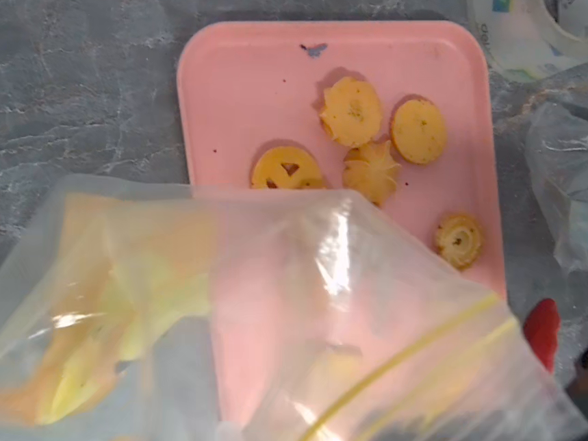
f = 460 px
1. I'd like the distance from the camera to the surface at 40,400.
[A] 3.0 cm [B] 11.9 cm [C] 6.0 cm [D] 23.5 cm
D
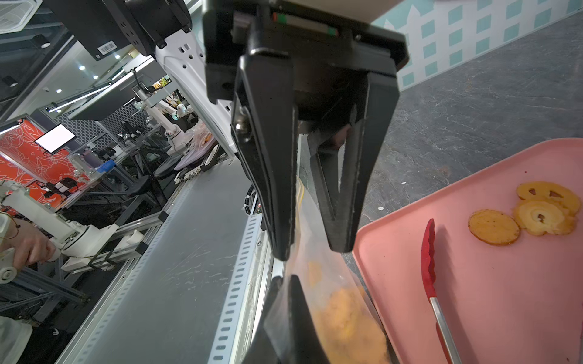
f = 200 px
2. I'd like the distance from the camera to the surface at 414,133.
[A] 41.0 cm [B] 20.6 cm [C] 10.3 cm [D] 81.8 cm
A
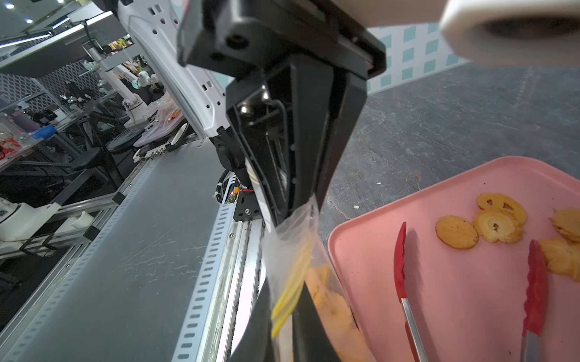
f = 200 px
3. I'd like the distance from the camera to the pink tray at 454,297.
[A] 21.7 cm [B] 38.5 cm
A
